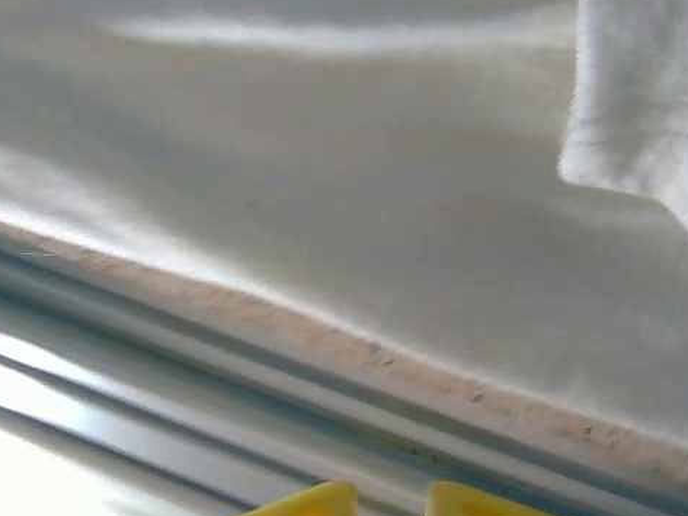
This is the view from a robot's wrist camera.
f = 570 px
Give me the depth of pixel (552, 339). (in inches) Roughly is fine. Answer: 5 inches.
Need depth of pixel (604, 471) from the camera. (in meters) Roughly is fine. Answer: 0.15 meters.
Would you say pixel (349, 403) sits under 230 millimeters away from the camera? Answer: Yes.
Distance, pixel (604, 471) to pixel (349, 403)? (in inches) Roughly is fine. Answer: 3 inches.
